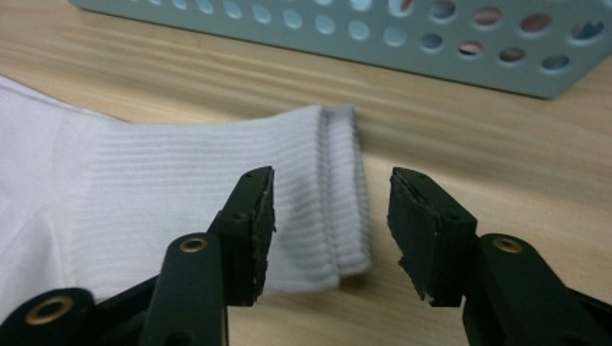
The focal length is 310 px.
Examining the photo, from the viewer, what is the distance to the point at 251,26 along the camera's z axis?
6.01 inches

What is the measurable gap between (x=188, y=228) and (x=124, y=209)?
0.03 m

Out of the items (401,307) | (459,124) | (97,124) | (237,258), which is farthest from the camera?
(97,124)

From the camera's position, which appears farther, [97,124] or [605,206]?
[97,124]

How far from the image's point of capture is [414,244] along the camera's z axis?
0.08 meters

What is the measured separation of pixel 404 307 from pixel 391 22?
0.356 ft

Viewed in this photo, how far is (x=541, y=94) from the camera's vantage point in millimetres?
132

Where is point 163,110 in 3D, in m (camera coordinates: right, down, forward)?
(-0.071, -0.031, 0.157)

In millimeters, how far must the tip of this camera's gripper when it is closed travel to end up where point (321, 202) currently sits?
14

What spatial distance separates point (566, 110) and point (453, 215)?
11.0 centimetres

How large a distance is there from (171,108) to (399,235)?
12.6 cm

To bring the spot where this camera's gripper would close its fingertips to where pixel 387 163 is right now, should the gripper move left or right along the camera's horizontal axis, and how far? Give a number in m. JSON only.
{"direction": "right", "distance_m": 0.026}

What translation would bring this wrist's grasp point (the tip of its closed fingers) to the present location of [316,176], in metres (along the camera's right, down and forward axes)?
(-0.004, -0.005, 0.016)

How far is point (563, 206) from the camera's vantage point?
0.12m

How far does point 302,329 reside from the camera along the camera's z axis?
0.370 feet

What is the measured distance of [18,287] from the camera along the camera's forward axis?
0.427 ft

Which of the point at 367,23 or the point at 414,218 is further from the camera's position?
the point at 367,23

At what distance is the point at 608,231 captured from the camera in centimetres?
11.4

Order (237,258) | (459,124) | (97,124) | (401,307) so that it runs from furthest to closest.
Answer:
1. (97,124)
2. (459,124)
3. (401,307)
4. (237,258)

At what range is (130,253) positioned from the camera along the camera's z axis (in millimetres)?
131

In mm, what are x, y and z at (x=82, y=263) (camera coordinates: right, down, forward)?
(-94, 38, 131)

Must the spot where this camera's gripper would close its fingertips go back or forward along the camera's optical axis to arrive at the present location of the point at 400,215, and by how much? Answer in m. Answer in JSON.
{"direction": "back", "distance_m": 0.026}

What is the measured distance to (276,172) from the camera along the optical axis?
0.14m

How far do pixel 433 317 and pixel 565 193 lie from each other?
0.233ft

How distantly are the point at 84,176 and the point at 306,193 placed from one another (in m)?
0.11

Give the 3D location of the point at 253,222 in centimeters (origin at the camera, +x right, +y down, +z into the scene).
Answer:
(-1.2, 1.1, 7.1)
